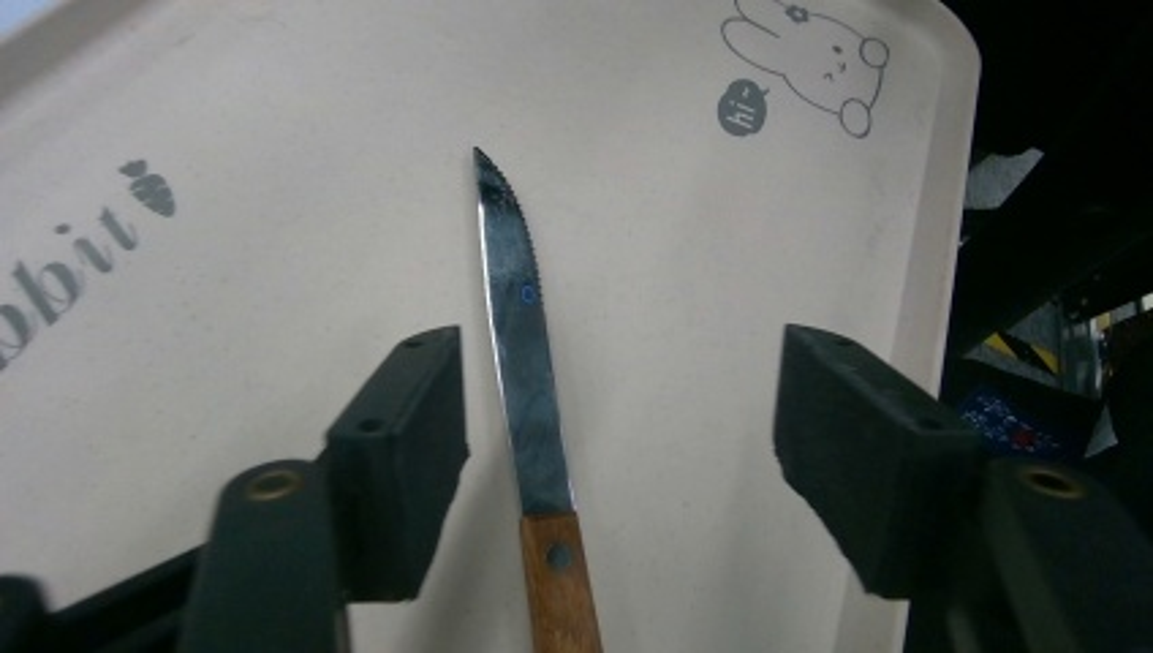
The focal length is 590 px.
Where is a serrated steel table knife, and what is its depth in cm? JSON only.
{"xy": [561, 610], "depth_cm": 12.6}
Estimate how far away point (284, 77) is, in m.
0.18
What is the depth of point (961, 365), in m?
0.25
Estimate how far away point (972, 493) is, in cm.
7.0
